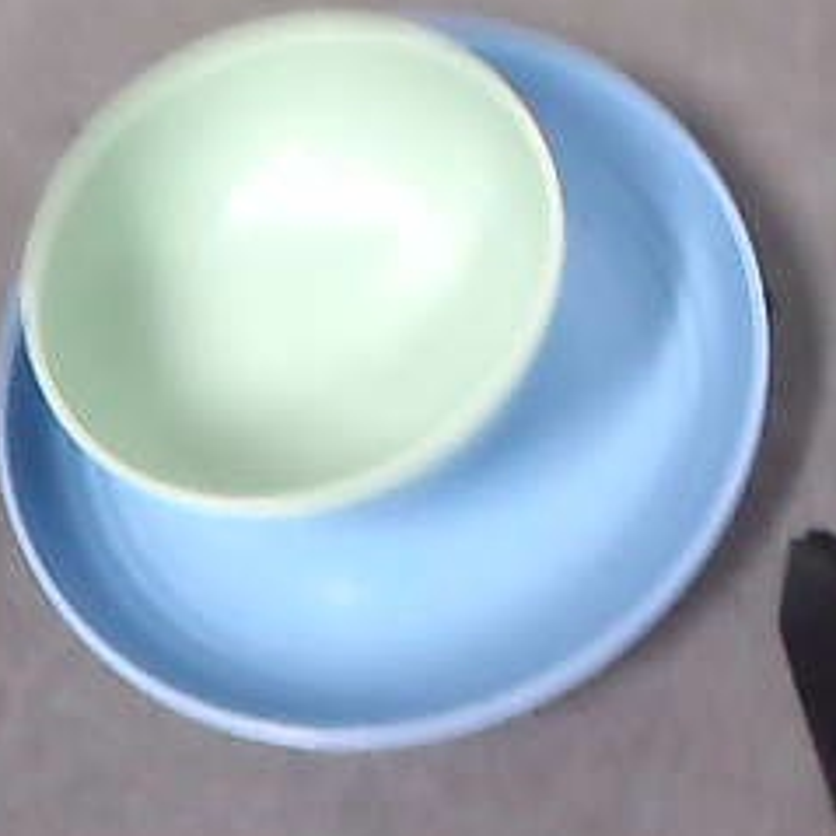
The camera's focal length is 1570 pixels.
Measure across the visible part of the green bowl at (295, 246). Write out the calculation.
Actual size ~ 13.3 cm
Edge pixels: (26, 264), (557, 264)
Size in the image = 557 - 26 = 531 px
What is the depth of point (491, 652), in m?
0.374
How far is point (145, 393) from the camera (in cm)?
40.8
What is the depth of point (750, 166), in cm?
41.9
